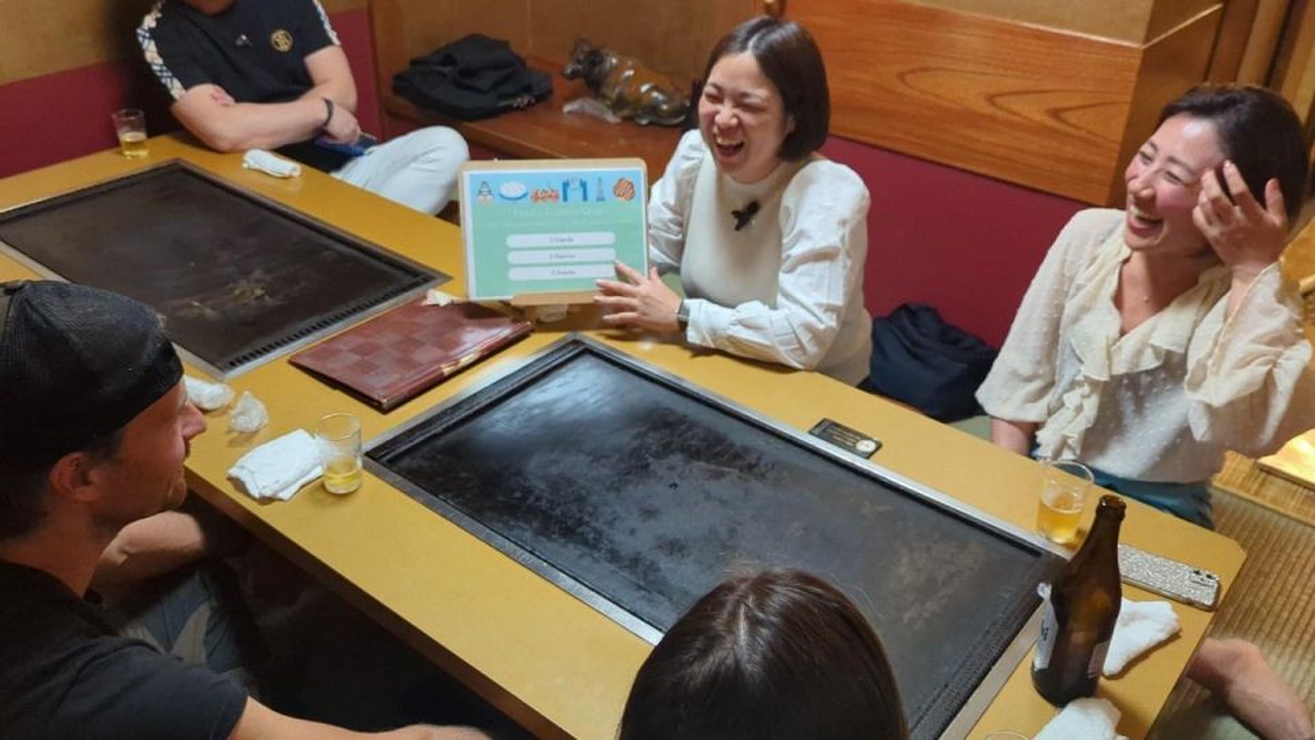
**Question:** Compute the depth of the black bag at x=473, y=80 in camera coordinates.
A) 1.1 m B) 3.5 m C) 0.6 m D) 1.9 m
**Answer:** B

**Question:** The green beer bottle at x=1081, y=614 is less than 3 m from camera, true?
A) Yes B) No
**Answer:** A

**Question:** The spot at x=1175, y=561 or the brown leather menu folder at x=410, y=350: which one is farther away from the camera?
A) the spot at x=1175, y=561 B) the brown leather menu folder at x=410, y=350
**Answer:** B

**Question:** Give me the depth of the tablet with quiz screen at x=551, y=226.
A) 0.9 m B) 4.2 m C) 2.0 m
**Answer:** C

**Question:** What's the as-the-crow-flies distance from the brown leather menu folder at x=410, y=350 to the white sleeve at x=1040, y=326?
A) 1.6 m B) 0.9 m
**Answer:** B

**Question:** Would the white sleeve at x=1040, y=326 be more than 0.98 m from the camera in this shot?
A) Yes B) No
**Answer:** A

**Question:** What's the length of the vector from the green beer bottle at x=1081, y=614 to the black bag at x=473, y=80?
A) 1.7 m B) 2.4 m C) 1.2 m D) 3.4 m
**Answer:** B

